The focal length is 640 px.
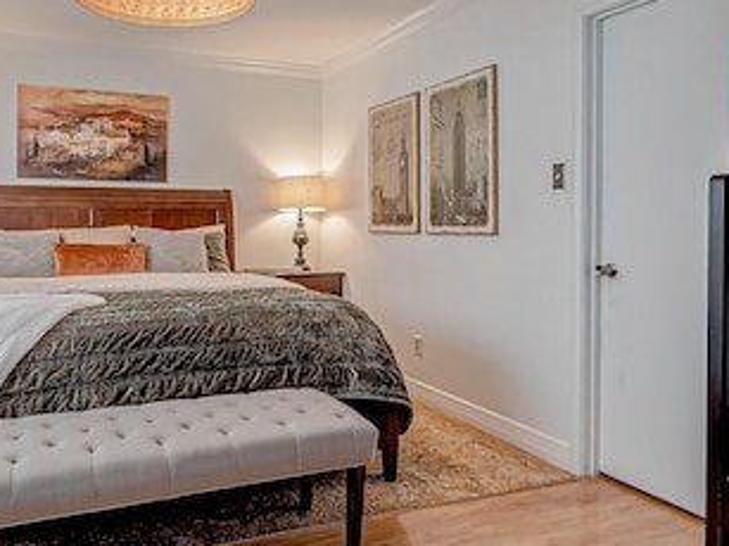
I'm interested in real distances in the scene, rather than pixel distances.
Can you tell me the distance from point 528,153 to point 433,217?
0.89m

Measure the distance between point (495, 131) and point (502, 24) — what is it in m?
0.58

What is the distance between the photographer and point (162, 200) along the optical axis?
475 centimetres

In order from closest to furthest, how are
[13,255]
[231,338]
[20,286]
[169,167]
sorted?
[231,338], [20,286], [13,255], [169,167]

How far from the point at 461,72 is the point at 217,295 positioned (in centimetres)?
203

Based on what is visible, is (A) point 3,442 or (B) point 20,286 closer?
(A) point 3,442

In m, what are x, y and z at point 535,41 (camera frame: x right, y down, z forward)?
(0.85, -1.18, 3.28)

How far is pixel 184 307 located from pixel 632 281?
1940 mm

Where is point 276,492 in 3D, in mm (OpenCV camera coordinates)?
(-391, 930, 2744)

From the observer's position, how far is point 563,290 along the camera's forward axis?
316 centimetres

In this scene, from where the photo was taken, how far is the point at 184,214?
4815 mm

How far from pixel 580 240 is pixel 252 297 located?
1.52 metres

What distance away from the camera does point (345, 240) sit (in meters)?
5.21

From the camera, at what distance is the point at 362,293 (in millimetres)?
4996

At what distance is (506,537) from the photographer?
245 centimetres

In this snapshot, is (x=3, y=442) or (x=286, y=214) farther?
(x=286, y=214)

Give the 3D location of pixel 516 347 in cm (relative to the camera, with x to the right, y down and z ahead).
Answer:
(77, 38, 347)

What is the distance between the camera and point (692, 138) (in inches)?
104

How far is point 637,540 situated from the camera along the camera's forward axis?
8.25 ft

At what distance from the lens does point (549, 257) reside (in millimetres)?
3233

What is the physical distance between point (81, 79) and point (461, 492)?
12.6 feet

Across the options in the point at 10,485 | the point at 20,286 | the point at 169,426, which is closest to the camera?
the point at 10,485

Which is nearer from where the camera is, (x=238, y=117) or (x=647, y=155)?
(x=647, y=155)
